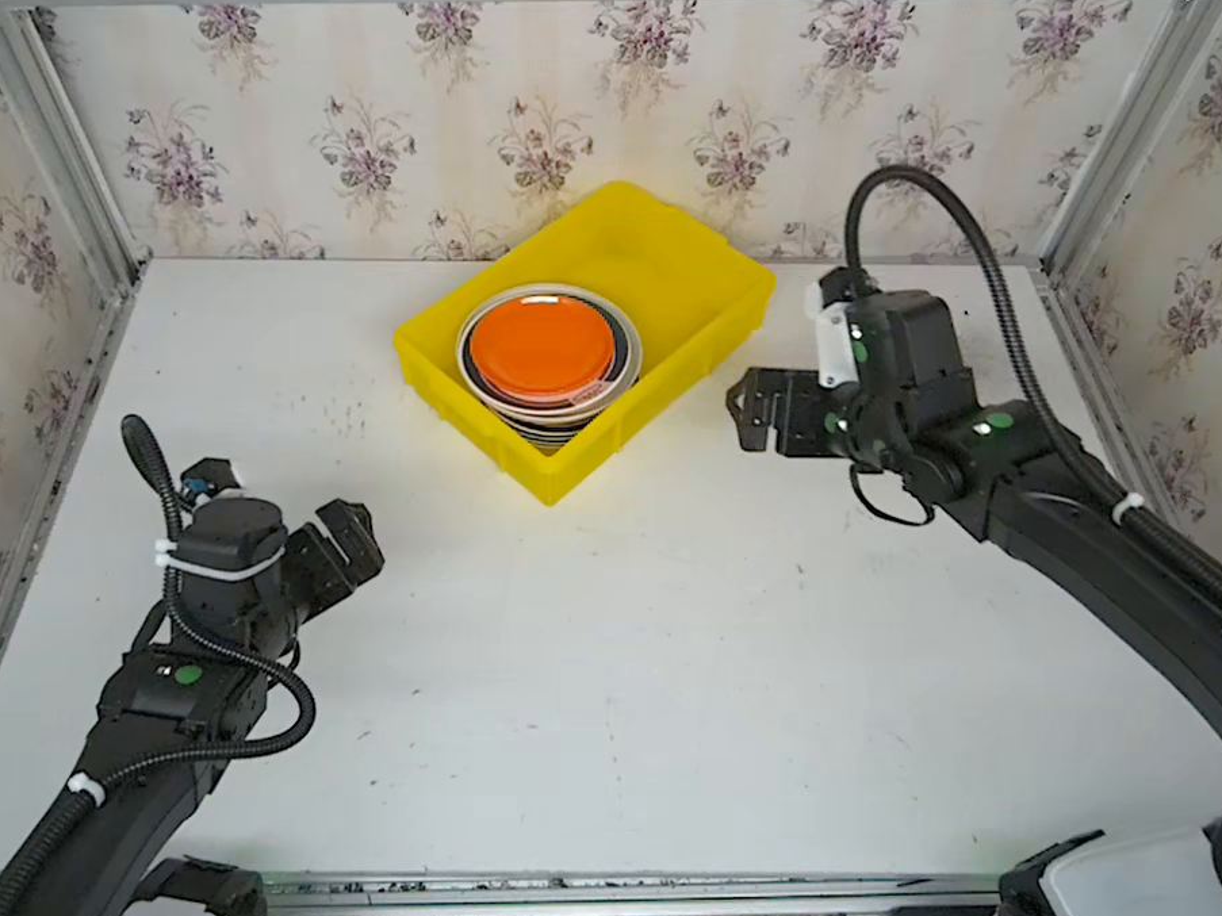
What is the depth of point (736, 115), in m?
1.16
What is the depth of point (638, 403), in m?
1.00
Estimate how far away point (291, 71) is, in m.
1.12
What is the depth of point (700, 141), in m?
1.18
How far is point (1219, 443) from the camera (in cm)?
103.1
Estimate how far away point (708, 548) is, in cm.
98.8
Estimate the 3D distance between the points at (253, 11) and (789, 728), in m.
0.90
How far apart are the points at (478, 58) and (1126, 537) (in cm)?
82.4
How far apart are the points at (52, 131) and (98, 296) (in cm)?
23.1
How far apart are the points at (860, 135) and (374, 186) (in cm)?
58.9
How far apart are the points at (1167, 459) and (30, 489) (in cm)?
125.0
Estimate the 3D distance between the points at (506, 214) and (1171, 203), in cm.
76.5
